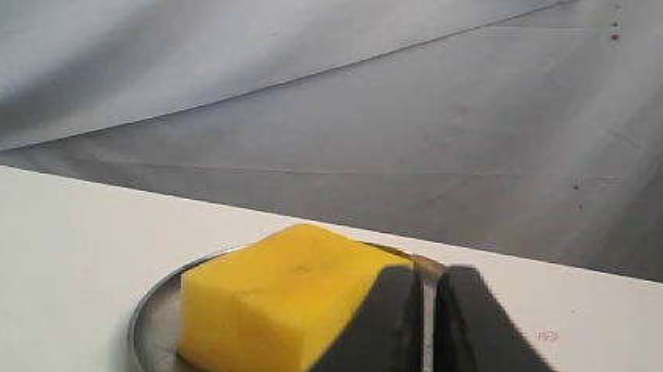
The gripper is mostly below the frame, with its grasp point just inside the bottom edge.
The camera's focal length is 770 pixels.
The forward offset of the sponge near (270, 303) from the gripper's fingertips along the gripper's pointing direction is 303 millimetres.
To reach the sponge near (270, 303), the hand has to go left.
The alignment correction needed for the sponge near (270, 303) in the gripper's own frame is 87 millimetres to the left and 177 millimetres down.
